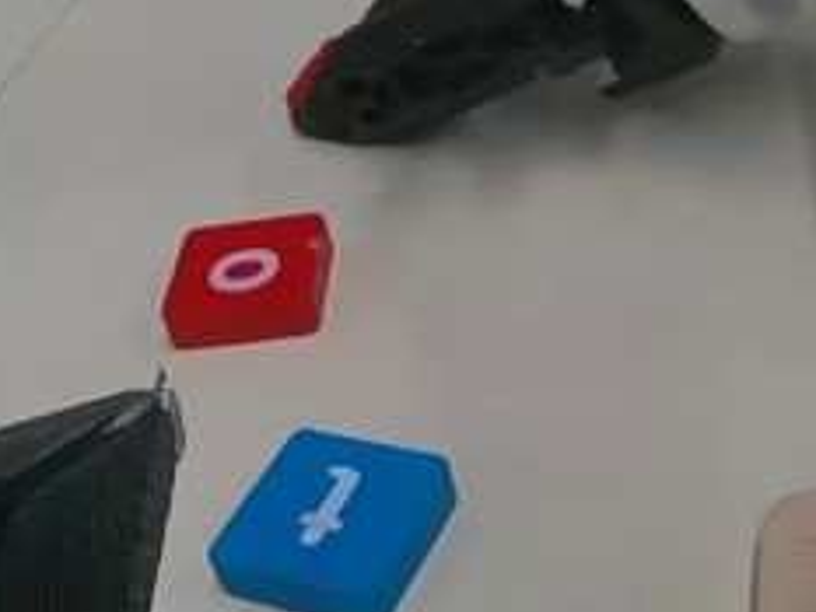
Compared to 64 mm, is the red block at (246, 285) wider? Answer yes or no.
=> No.
